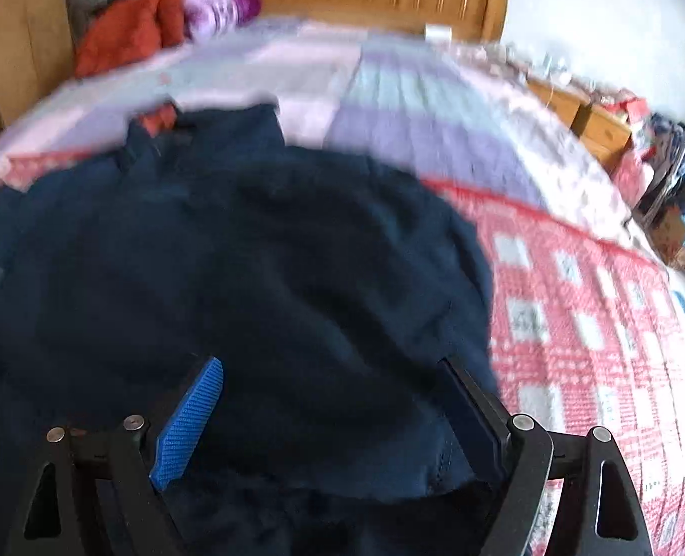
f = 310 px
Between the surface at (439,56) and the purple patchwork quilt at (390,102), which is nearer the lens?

Between the purple patchwork quilt at (390,102) and the surface at (439,56), the one closer to the camera is the purple patchwork quilt at (390,102).

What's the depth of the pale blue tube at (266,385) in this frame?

There isn't a pale blue tube in this view.

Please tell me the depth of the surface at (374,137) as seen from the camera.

Relative to the camera, the surface at (374,137) sits at a depth of 39.6 cm.

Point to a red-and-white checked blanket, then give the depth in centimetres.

(590,327), 22.5 cm

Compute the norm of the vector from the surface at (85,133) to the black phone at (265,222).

No black phone in view, so I can't say.

